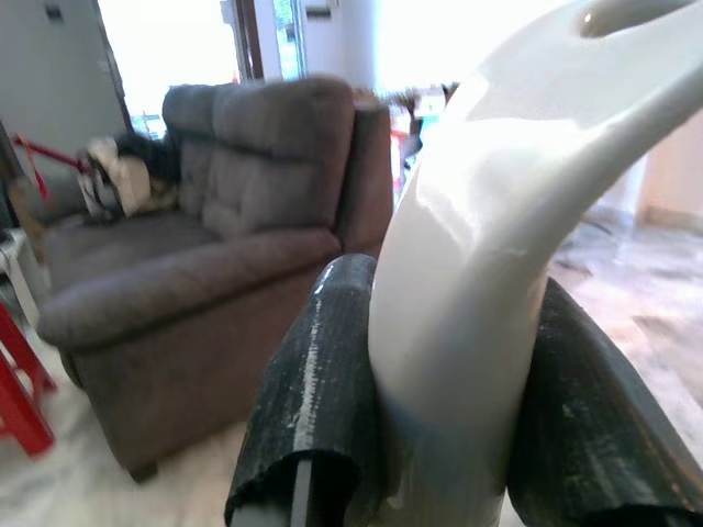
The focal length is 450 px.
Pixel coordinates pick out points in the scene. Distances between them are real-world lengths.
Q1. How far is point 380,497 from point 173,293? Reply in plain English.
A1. Just about 977 mm.

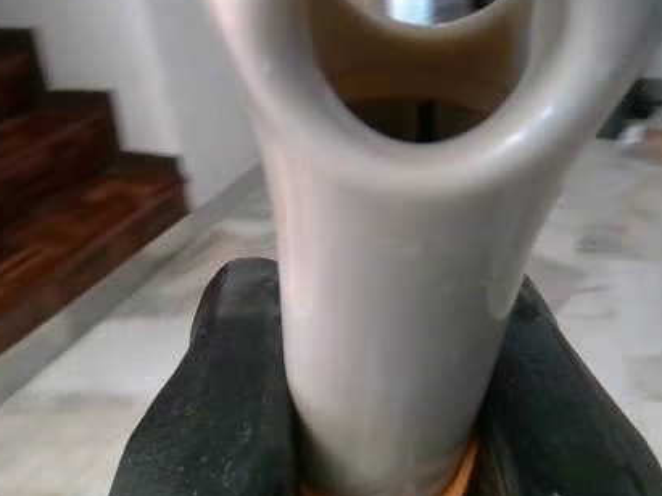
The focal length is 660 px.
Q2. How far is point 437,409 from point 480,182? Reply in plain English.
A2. Just about 21 mm.

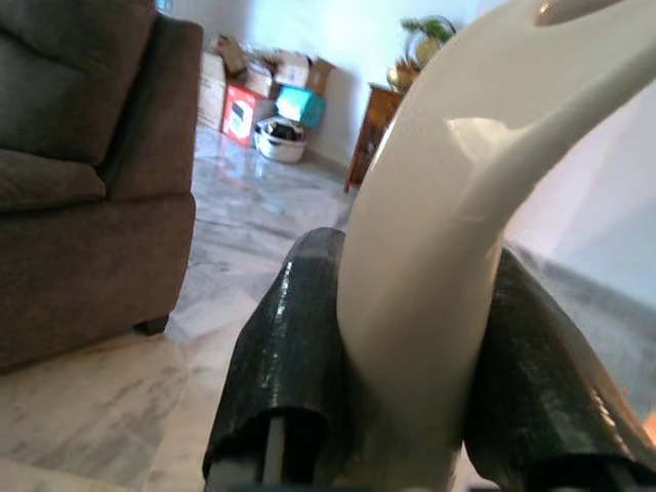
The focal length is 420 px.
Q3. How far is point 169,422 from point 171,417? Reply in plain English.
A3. Just about 16 mm.

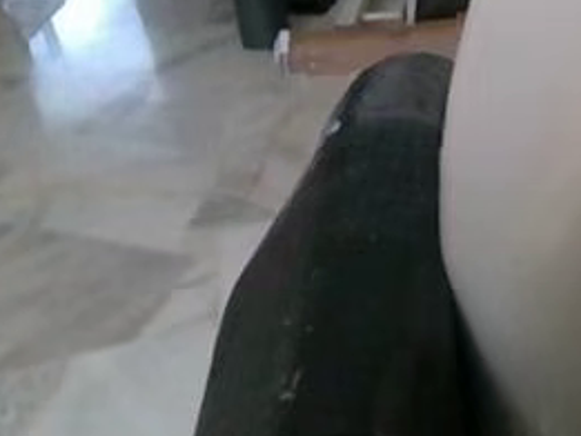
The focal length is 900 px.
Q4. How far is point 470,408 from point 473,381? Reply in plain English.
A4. Just about 2 mm.

